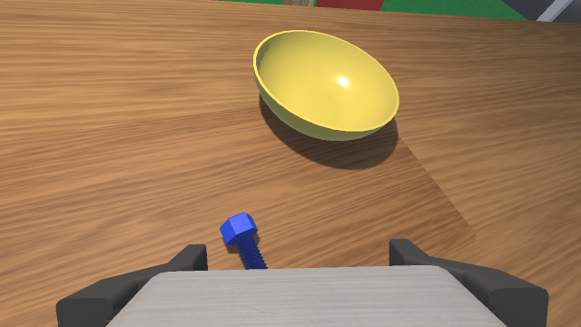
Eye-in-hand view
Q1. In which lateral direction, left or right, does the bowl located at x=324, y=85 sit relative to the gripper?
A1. right

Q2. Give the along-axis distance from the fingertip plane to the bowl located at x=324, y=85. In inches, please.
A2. 11.1 inches

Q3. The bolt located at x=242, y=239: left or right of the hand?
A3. left

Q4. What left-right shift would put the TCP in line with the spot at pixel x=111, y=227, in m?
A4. left 0.145 metres

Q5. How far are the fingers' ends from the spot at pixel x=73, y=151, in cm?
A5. 23.9 centimetres

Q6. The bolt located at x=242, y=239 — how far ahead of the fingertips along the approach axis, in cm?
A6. 9.6 centimetres

